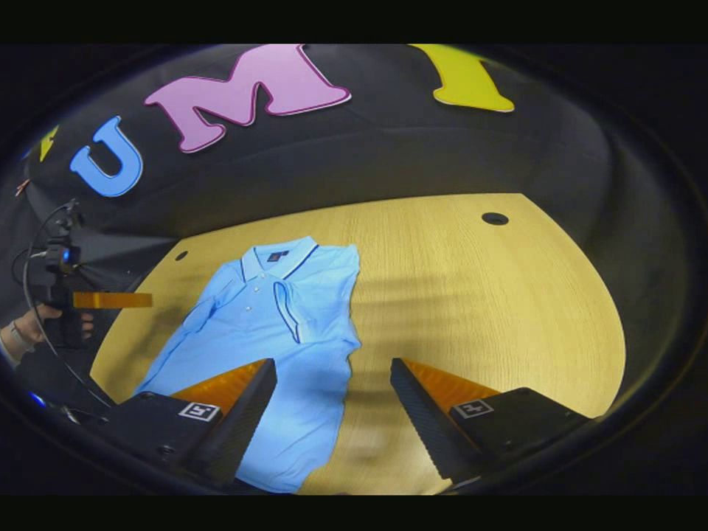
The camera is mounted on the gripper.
How far does the camera sit from the surface at (428, 152)? A rough figure will do.
approximately 0.46 m
Does the camera see the surface at (158, 191) at a greater distance than the surface at (321, 350)? (yes/no)
yes
Between the surface at (220, 379) and the surface at (267, 335), which is at greater depth?
the surface at (267, 335)
Please verify whether the lens is less than 0.73 m from the surface at (248, 183). (yes/no)
yes
Is the gap between the camera and the surface at (415, 193) smaller than 0.7 m? (yes/no)
yes
